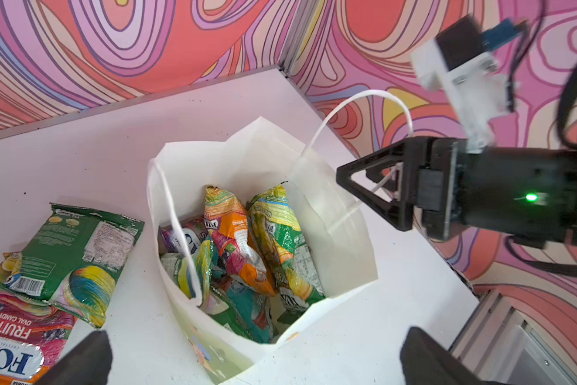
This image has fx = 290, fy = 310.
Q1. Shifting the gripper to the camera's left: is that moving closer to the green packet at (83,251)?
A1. yes

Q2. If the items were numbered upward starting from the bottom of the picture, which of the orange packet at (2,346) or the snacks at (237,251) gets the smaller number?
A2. the orange packet

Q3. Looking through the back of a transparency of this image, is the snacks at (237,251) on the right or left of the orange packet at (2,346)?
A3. left

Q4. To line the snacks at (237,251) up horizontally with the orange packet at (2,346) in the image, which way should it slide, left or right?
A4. left

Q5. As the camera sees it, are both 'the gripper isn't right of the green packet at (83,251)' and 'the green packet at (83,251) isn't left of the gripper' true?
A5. no

